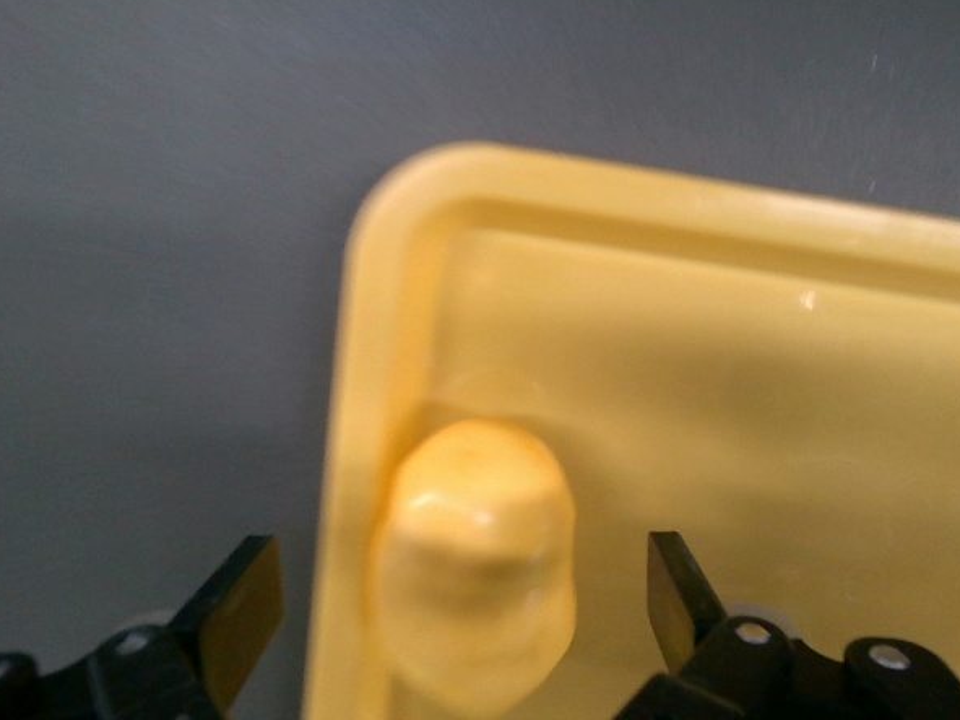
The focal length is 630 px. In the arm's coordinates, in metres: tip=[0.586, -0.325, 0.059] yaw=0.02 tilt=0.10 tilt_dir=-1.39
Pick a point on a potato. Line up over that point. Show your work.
Potato: at (475, 568)
Where the gripper would land: (466, 561)
Error right in the picture ≈ 0.002 m
Error up in the picture ≈ -0.002 m
Picture right, in the arm's axes = (cos(yaw), sin(yaw)) = (cos(0.02), sin(0.02)) = (1.000, 0.020)
Picture up, in the arm's axes = (-sin(yaw), cos(yaw)) = (-0.020, 1.000)
Move = error right × picture right + error up × picture up = 0.002 × (1.000, 0.020) + (-0.002) × (-0.020, 1.000) = (0.002, -0.002) m
Target = tip + move = (0.586, -0.325) + (0.002, -0.002) = (0.588, -0.327) m
Distance to move = √(0.002² + (-0.002)²) = 0.003 m
Lined up already (within 0.02 m)? 0.003 < 0.02, so yes
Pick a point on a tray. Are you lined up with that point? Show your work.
Tray: at (759, 413)
Where the gripper would land: (466, 561)
Error right in the picture ≈ 0.099 m
Error up in the picture ≈ 0.023 m
Picture right, in the arm's axes = (cos(yaw), sin(yaw)) = (cos(0.02), sin(0.02)) = (1.000, 0.020)
Picture up, in the arm's axes = (-sin(yaw), cos(yaw)) = (-0.020, 1.000)
Move = error right × picture right + error up × picture up = 0.099 × (1.000, 0.020) + 0.023 × (-0.020, 1.000) = (0.099, 0.025) m
Target = tip + move = (0.586, -0.325) + (0.099, 0.025) = (0.685, -0.300) m
Distance to move = √(0.099² + 0.025²) = 0.102 m
Lined up (within 0.02 m)? 0.102 ≥ 0.02, so no
